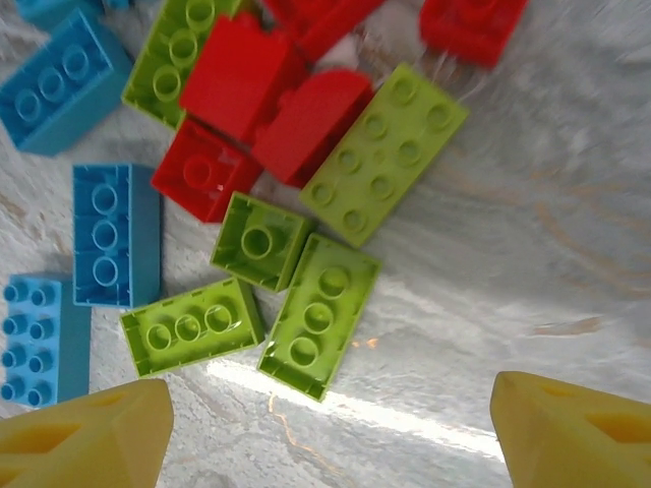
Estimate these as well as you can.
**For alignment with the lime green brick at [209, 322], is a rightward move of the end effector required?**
No.

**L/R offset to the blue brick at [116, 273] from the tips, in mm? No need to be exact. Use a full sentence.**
The lateral move that lines the hand up with the blue brick at [116, 273] is 94 millimetres left.

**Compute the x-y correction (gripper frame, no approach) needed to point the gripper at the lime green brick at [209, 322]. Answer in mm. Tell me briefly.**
Move 53 millimetres left and 34 millimetres down.

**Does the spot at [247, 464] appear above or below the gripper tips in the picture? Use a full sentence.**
The spot at [247, 464] appears below the gripper tips in the picture.

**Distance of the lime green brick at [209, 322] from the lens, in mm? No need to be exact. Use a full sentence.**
The lime green brick at [209, 322] lies at roughly 175 millimetres from the camera.

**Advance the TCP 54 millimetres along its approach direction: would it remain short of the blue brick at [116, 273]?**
Yes.

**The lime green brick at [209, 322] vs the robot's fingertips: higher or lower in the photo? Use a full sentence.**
The lime green brick at [209, 322] is higher in the photo.

